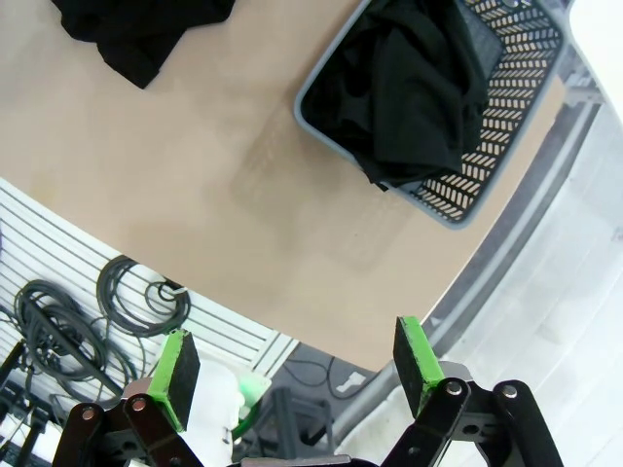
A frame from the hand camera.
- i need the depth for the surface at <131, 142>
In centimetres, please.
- That's 38.7 cm.
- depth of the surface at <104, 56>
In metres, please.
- Depth: 0.309 m.
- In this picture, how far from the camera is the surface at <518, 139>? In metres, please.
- I'd say 0.337 m.
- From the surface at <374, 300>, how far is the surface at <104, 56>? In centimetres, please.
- Around 48.3 cm.
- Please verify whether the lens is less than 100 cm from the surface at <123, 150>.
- yes
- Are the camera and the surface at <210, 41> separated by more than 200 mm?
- yes
